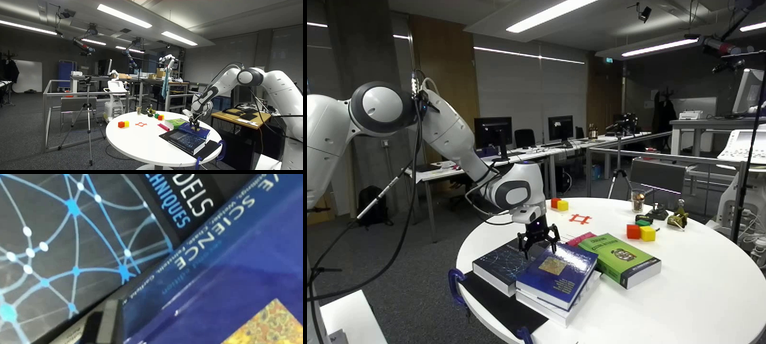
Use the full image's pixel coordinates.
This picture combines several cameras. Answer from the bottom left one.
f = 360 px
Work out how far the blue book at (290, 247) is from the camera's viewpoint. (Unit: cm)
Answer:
15.1
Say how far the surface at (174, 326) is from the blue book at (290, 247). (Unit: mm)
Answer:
59
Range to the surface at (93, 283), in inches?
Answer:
7.5
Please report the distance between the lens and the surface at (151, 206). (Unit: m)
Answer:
0.180
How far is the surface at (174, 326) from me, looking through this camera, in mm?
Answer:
154
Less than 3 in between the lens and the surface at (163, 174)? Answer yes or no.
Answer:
no
